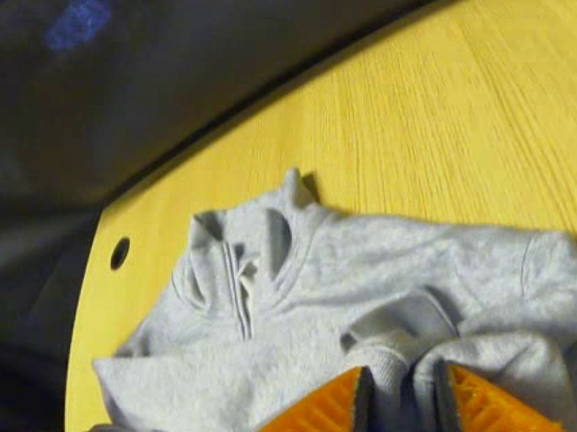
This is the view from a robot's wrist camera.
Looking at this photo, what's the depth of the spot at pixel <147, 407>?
0.291 metres
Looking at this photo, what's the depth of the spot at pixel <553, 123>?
0.244 metres
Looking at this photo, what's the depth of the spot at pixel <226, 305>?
0.346 metres
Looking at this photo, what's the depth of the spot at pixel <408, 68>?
0.372 metres
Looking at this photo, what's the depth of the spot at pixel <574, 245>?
0.180 metres
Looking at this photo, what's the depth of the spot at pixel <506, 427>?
0.091 metres
